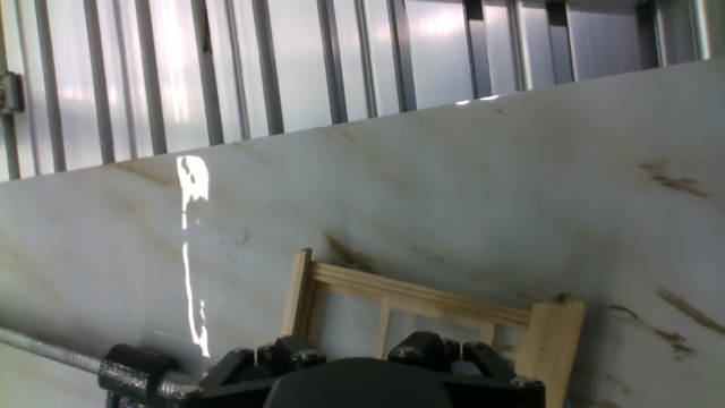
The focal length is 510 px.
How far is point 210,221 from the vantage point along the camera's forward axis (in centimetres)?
31.4

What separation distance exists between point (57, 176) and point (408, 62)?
0.804 ft

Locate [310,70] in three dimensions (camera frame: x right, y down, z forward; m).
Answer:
(-0.032, -0.074, 0.296)

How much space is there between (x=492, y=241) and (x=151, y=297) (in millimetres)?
215

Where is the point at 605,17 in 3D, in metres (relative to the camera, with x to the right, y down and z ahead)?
(0.118, -0.089, 0.253)

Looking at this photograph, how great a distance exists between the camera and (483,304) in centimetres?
25.9

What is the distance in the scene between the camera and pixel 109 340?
0.34 metres

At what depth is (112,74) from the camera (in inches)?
13.04

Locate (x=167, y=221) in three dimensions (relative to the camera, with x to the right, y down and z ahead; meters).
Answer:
(-0.125, 0.014, 0.322)

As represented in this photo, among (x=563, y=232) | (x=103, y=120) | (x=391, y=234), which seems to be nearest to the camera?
(x=563, y=232)

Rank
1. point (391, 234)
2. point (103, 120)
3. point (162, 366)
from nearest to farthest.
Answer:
1. point (391, 234)
2. point (162, 366)
3. point (103, 120)

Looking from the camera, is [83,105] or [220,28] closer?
[220,28]

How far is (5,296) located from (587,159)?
1.270 ft

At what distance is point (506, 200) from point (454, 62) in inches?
3.07

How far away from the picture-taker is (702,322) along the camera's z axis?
0.804ft

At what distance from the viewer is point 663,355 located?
0.821ft

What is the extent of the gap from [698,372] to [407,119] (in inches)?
7.47

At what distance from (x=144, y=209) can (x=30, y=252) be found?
0.320 feet

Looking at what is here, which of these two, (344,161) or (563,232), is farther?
(344,161)

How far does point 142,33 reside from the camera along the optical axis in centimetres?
32.4

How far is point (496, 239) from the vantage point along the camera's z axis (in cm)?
26.9

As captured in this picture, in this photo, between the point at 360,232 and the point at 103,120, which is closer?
the point at 360,232

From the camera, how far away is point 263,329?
306 mm
